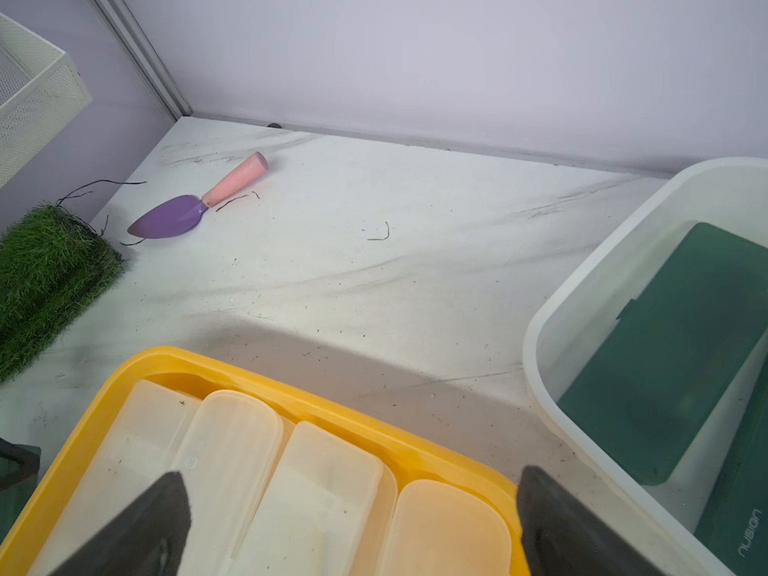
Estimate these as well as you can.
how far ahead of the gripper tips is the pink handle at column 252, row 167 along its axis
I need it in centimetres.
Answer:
Estimated 41.1 centimetres.
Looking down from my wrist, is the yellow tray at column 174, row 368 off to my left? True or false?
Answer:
true
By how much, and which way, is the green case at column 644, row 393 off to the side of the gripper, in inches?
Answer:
8.0 inches to the right, roughly.
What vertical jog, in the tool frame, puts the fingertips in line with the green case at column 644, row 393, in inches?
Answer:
It's 3.0 inches down.
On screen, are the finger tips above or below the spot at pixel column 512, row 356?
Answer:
The finger tips appear below the spot at pixel column 512, row 356 in the image.
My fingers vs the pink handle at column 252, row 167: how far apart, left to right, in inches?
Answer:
5.0 inches to the left, roughly.
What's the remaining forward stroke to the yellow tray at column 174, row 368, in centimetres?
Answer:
17.6 centimetres from the fingertips.
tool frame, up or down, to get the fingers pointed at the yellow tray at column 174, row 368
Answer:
Move down.
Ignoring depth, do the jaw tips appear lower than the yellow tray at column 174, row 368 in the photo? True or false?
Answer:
True.
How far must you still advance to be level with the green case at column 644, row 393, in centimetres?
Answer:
The green case at column 644, row 393 is 12.2 centimetres ahead.
